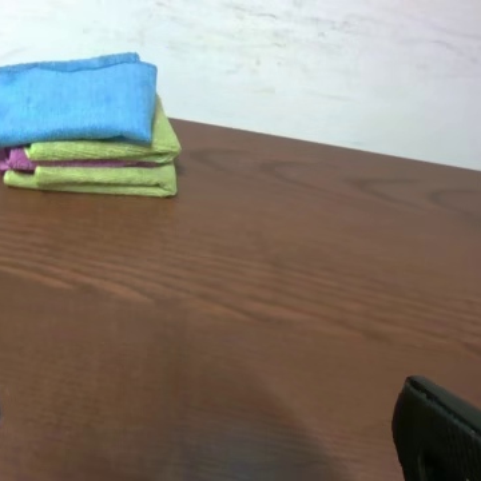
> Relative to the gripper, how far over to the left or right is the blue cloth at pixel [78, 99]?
left: 108 millimeters
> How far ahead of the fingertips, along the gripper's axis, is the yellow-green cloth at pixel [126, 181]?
341 millimeters
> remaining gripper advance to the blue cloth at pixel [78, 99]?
354 millimeters
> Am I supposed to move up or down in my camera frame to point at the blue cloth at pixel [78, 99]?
up
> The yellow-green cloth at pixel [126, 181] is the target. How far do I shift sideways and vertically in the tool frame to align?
left: 66 millimeters / down: 63 millimeters
